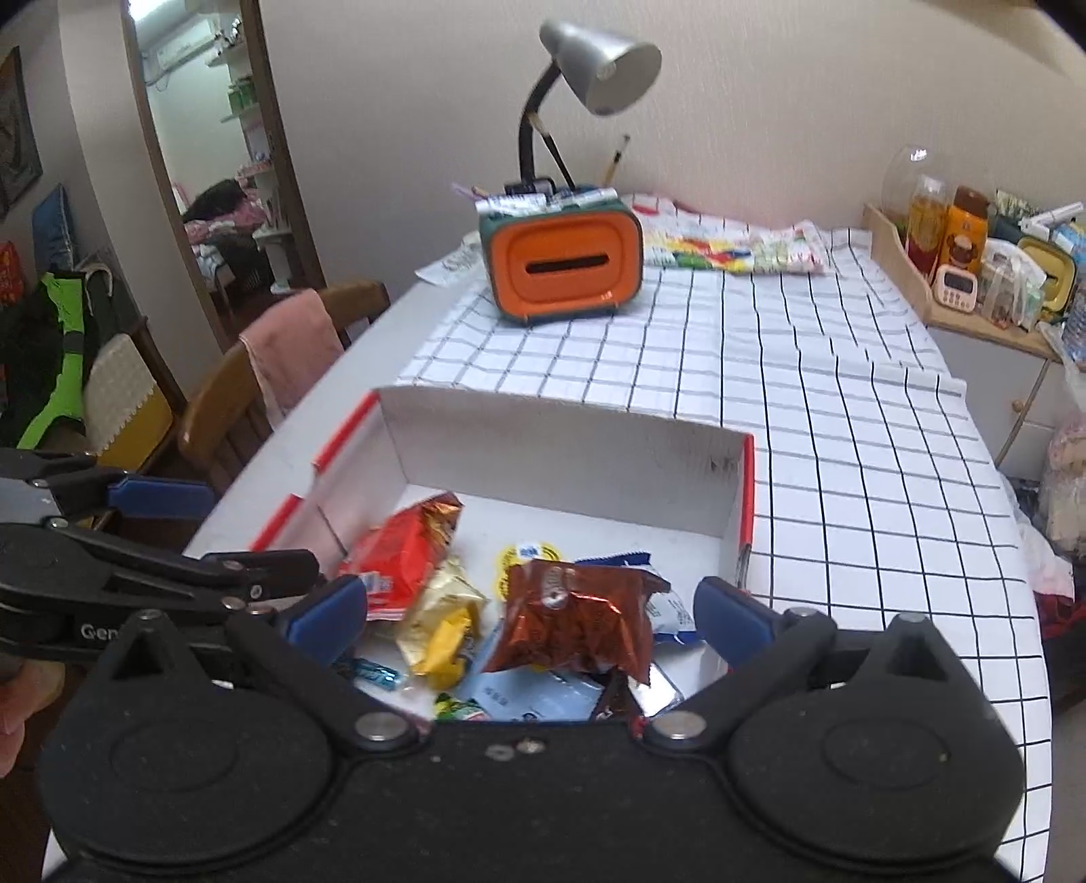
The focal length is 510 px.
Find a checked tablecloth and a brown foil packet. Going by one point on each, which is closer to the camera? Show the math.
Checked tablecloth: pixel (781, 381), depth ≈ 51.0 cm
Brown foil packet: pixel (577, 622), depth ≈ 24.9 cm
Depths: 24.9 < 51.0
Answer: brown foil packet
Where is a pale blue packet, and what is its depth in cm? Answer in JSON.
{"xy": [530, 700], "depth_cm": 27.9}
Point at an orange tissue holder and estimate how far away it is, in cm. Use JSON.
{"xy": [564, 262], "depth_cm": 57.6}
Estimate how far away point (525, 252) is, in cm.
56.0
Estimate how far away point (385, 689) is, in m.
0.308
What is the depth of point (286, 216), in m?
2.504
